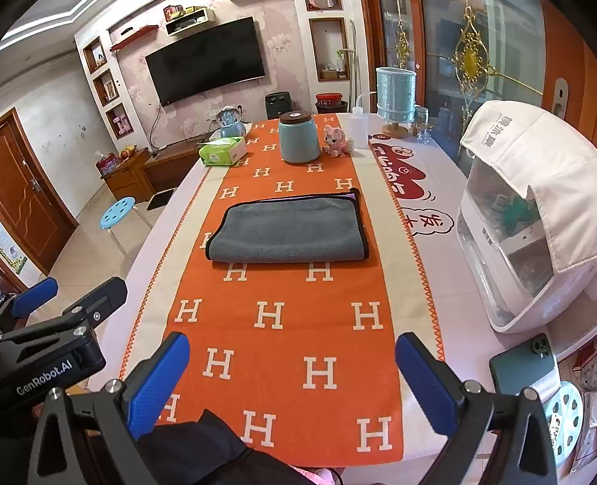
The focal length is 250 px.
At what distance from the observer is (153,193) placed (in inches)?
90.20

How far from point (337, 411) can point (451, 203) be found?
51.1cm

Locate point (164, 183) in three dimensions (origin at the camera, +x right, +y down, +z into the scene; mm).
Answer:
(-1413, -654, 2279)

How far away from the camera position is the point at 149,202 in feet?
7.318

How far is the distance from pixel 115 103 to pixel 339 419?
10.174 ft

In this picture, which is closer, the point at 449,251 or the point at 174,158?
the point at 449,251

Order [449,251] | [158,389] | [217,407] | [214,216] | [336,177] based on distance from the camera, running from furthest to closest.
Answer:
[336,177], [214,216], [449,251], [217,407], [158,389]

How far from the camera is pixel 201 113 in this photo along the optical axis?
2109 mm

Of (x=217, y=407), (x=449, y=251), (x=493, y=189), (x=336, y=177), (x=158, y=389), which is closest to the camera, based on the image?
(x=158, y=389)

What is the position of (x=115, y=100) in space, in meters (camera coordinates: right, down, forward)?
(-1.955, -1.604, 1.757)

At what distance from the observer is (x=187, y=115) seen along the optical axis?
211.0 cm

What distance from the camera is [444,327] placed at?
30.7 centimetres

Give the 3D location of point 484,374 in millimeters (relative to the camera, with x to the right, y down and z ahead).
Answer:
(275, 184, 241)

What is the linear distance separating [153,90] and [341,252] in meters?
2.662

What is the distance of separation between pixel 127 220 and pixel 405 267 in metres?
2.627

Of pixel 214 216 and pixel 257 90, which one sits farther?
pixel 257 90

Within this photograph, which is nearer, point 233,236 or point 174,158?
point 233,236

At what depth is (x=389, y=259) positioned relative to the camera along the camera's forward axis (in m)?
0.410

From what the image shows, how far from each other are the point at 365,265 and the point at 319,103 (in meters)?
1.792

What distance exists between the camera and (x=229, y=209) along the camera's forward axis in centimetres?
54.5

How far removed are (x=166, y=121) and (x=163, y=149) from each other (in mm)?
317

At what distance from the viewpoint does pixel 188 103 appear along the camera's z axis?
2.019 metres

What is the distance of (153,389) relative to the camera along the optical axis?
71 millimetres
